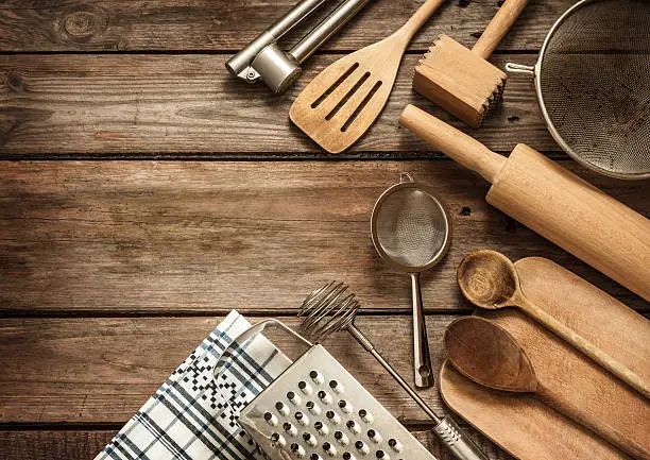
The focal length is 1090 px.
**Question:** What's the physical length of the wooden spoon bowl near (489, 355)?
A. 9.5 cm B. 15.9 cm C. 26.6 cm
**Answer:** A. 9.5 cm

**Question:** To pick up the wooden spoon bowl near (489, 355), how wide is it across?
A. 3.0 cm B. 5.3 cm
**Answer:** B. 5.3 cm

**Question:** Judging by the image, how wide do you think the wooden utensil handle near (452, 142) is?
A. 2.5 cm B. 4.3 cm
**Answer:** A. 2.5 cm

**Question:** Does the spiral coil whisk near (328, 310) surpass 8 cm in width?
A. No B. Yes
**Answer:** A. No

**Question:** From the image, estimate how long the wooden utensil handle near (452, 142) really is.
A. 21.7 cm B. 10.2 cm
**Answer:** B. 10.2 cm

**Question:** How far off is the wooden spoon bowl near (489, 355) from whoever took this picture?
A. 44.5 cm B. 20.4 cm C. 97.2 cm
**Answer:** C. 97.2 cm

**Question:** Estimate how far from the lens the spiral coil whisk near (328, 310) is.
A. 57.0 cm B. 99.4 cm C. 173.0 cm
**Answer:** B. 99.4 cm

